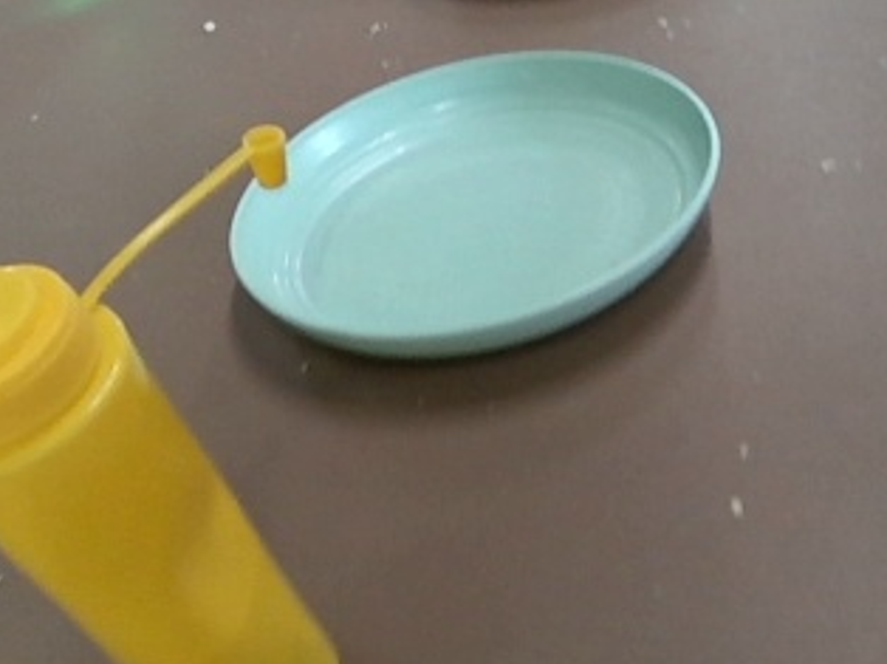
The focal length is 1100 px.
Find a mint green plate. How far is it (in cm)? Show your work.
Position in the image: (475, 204)
Edges: (235, 266), (720, 145)
Size in pixels = √((720 - 235)² + (266 - 145)²) = 500 px
True size ≈ 19.3 cm
Depth = focal length · true size / size in pixels = 1100 · 19.3 / 500 = 42.5 cm
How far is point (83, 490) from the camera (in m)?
0.208
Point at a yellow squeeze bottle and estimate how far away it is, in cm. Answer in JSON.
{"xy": [40, 428], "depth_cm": 19.9}
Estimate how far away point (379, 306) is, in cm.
42.2
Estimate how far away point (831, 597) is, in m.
0.290
